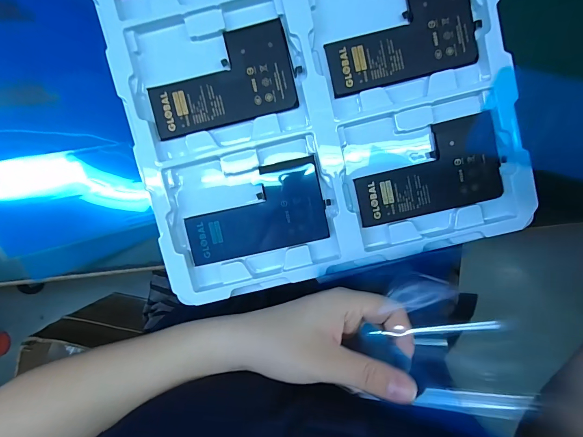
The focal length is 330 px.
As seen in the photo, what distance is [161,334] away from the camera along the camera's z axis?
24.6 centimetres

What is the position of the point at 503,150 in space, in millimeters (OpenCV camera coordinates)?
(161, -52, 247)

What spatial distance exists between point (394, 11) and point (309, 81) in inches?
3.25

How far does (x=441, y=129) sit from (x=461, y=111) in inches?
0.80

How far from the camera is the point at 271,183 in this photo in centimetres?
25.1

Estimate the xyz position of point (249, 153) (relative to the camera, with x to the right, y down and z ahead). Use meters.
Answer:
(-0.032, -0.049, 0.247)

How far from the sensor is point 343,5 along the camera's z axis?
9.59 inches

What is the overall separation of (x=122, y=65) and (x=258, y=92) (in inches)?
3.91

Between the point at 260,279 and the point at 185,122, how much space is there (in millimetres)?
133

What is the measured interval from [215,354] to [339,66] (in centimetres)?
22.7

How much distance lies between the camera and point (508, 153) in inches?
9.67

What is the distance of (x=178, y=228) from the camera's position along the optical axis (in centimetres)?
25.3

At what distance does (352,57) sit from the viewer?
0.791 feet

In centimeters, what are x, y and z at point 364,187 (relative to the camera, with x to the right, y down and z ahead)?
(5.6, -2.4, 25.2)

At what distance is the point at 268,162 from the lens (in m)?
0.250

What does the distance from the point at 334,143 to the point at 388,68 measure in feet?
0.222

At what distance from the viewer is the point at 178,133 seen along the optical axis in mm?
248

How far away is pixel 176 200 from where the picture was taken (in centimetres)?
25.2
